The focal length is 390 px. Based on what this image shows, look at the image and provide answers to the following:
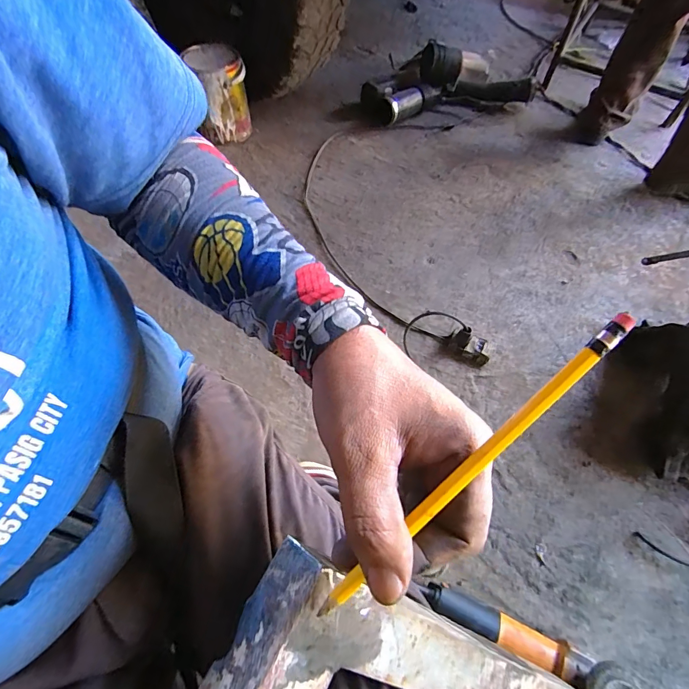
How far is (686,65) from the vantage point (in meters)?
1.422

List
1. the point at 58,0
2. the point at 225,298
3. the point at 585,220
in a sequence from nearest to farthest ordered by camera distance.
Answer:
the point at 58,0 < the point at 225,298 < the point at 585,220

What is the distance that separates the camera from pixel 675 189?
1.110 m

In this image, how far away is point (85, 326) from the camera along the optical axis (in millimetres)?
228

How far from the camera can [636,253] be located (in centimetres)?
100.3

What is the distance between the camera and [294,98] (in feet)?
4.529

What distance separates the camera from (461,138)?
1274mm

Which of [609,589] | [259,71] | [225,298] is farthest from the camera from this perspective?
[259,71]

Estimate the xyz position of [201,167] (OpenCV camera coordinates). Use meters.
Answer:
(-0.092, -0.113, 0.249)

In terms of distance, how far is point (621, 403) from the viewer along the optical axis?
2.523 feet

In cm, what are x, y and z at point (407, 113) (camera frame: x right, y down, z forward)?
(21.1, -77.1, 129.2)

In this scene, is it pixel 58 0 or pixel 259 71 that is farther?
pixel 259 71

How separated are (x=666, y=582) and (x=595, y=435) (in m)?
0.253

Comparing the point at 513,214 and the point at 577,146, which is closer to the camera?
the point at 513,214

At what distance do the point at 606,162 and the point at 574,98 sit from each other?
1.372 feet

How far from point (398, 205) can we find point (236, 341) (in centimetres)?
57.7

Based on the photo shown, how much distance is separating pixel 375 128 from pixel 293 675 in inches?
54.53

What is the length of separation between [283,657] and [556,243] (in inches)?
44.08

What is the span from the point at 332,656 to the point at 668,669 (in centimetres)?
71.7

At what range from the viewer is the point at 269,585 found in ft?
0.649

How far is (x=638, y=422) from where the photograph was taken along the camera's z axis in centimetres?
73.0

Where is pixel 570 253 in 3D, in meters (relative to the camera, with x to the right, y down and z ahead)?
(0.589, -0.236, 1.010)

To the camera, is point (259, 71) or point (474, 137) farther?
point (259, 71)
